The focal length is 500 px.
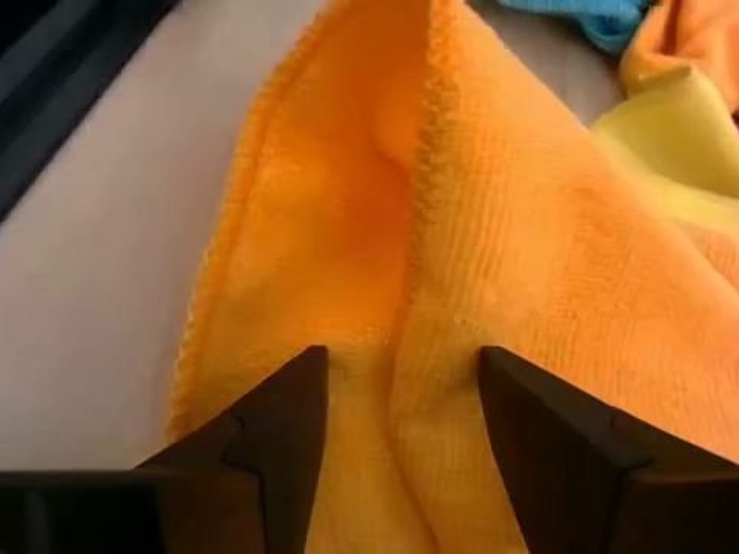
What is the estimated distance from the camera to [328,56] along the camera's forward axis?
0.110m

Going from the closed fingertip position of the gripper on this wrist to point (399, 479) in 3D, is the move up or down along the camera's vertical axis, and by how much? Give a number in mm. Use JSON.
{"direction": "down", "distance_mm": 24}

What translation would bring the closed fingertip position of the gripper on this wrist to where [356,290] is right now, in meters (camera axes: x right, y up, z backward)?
(-0.013, 0.016, -0.005)

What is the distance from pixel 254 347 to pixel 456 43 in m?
0.071

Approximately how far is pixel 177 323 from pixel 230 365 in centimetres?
1.5

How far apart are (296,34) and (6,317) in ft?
0.395

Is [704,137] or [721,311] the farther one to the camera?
[704,137]

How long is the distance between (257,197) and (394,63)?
0.138ft

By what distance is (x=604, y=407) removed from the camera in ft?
0.250

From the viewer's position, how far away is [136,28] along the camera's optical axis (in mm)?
133

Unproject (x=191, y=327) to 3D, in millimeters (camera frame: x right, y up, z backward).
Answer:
(-35, -10, -99)

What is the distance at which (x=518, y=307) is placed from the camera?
0.106m

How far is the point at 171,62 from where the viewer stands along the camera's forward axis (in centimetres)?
13.4

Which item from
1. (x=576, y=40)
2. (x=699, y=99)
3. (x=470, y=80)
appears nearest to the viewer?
(x=470, y=80)

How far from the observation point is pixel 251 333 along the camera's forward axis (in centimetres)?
10.5

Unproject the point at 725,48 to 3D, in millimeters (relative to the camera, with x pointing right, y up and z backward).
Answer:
(180, 116, -252)

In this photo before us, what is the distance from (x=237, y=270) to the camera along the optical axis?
10.8cm

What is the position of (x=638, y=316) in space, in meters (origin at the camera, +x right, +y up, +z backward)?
(0.064, -0.009, -0.118)

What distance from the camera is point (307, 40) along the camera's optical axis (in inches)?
4.28

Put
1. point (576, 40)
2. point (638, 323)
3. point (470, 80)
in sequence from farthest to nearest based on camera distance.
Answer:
point (576, 40) → point (638, 323) → point (470, 80)

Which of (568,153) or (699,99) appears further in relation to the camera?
(699,99)

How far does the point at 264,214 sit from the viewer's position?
11.3 centimetres

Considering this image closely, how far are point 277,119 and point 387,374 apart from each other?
63mm

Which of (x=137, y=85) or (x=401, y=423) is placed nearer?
(x=401, y=423)

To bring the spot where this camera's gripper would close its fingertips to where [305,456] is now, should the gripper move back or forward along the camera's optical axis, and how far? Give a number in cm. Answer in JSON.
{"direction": "back", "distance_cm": 2.4}

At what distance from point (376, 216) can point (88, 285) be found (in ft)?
0.210

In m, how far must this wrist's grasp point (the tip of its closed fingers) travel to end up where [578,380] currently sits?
0.038
